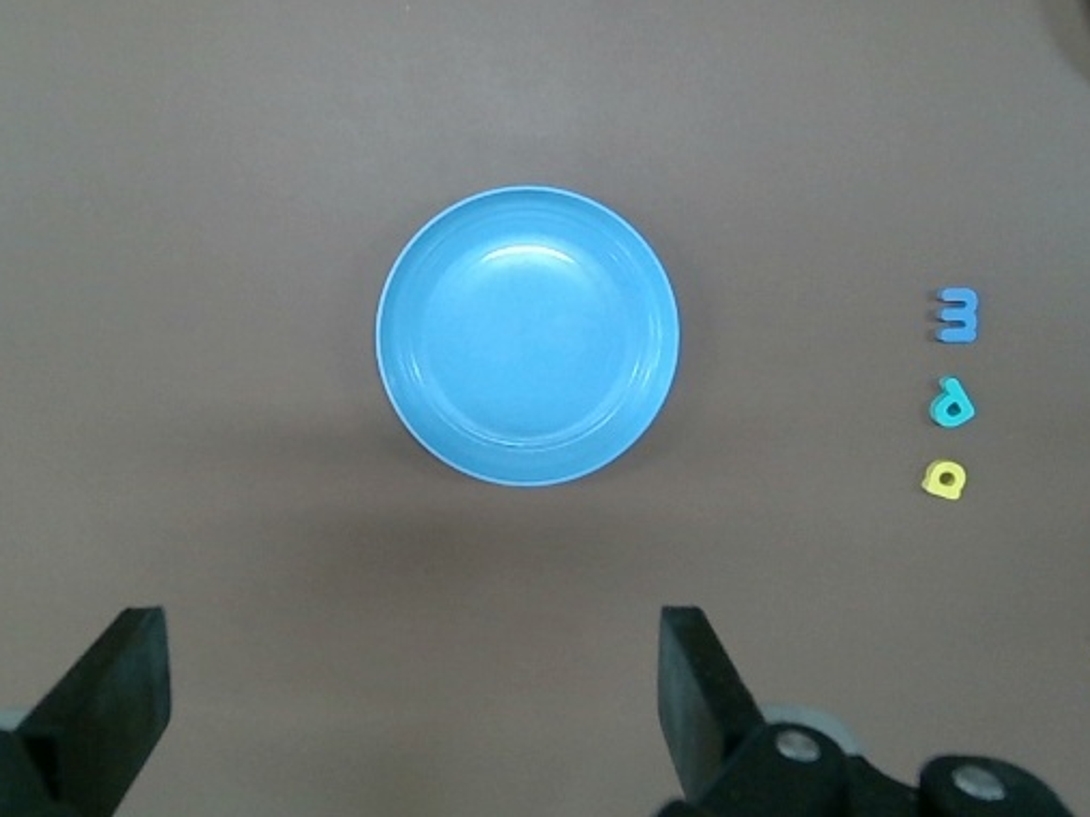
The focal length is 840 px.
**Tell me the distance between the camera and the blue plate near (527,317).**
Estimated at 560mm.

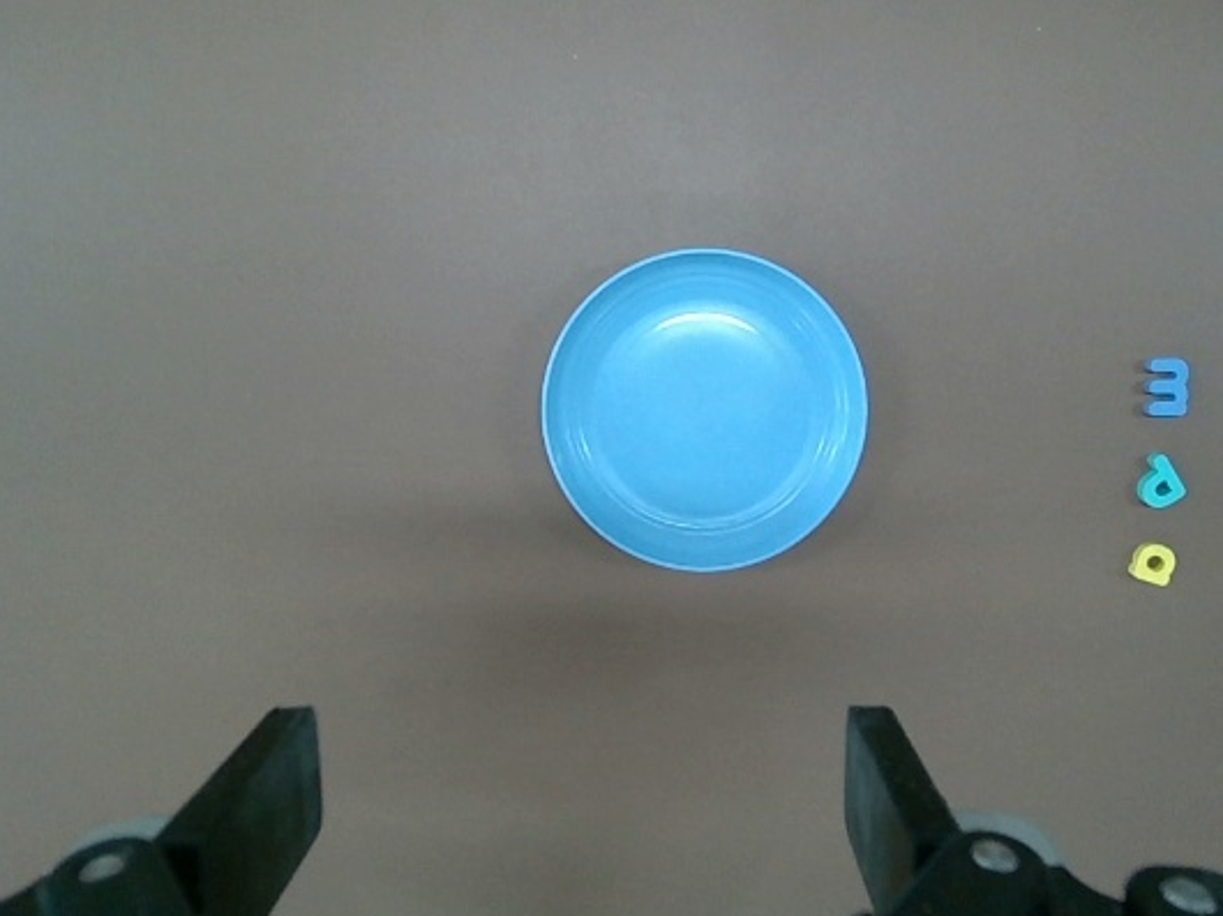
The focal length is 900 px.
**Tell me the distance between the camera and the blue plate near (704,388).**
Estimated at 559mm.

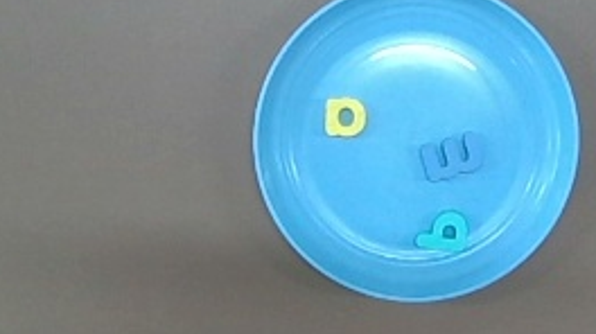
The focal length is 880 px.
**Tell me the distance between the camera and the blue plate.**
Estimated at 548mm.

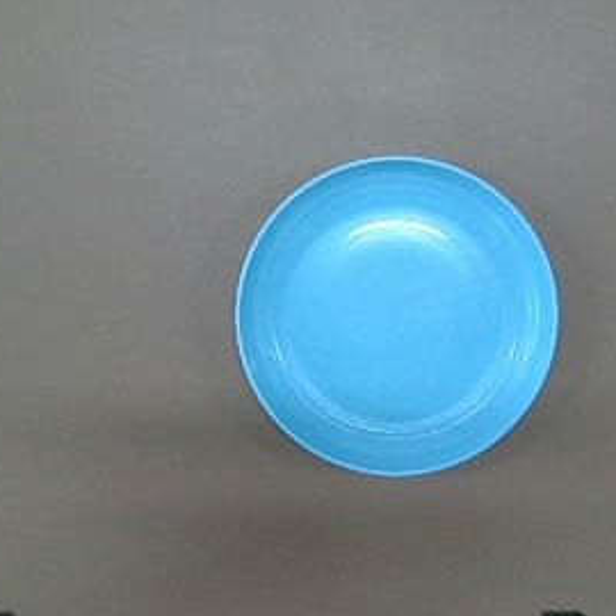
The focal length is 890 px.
**Tell me the distance between the camera and the blue plate near (400,300).**
Estimated at 559mm.

